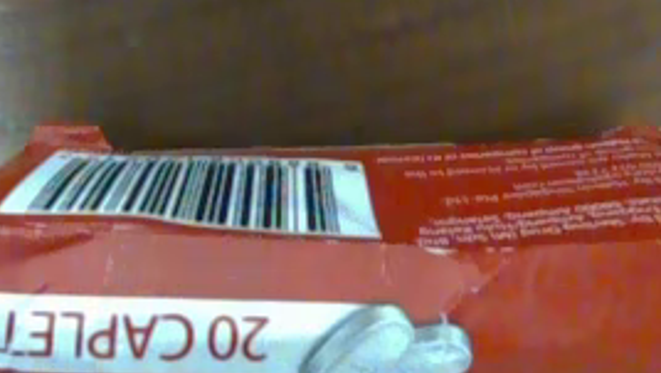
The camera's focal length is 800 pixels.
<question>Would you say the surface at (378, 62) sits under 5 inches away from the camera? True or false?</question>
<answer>True.</answer>
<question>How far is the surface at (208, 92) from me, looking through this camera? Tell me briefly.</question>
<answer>The surface at (208, 92) sits 9.0 centimeters from the camera.</answer>
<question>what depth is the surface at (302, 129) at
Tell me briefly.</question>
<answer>The camera sees the surface at (302, 129) at a depth of 9.2 centimeters.</answer>
